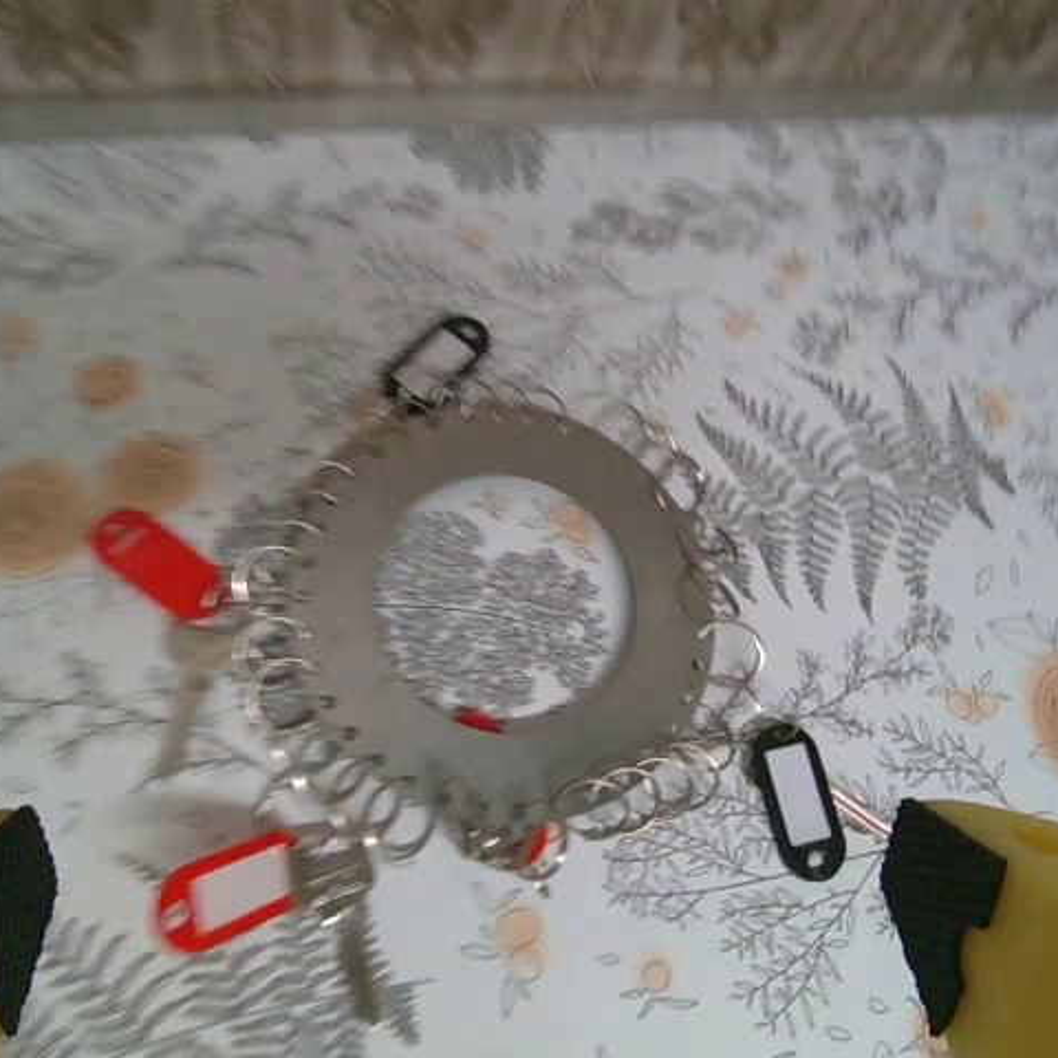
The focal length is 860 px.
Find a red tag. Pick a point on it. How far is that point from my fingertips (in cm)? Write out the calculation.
Where the fingertips would meet: at (467, 844), depth ≈ 9.4 cm
Red tag: at (131, 541), depth ≈ 27.1 cm
Ahead = object depth − fingertip depth = 27.1 − 9.4 = 17.7 cm
Right of the fingertips ≈ -10.3 cm
Down from the fingertips ≈ -3.1 cm
Distance = √(ahead² + right² + down²) = √(17.7² + (-10.3)² + (-3.1)²) = 20.7 cm
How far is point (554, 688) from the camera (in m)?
0.277
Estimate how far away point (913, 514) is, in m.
0.318
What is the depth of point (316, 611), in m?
0.276
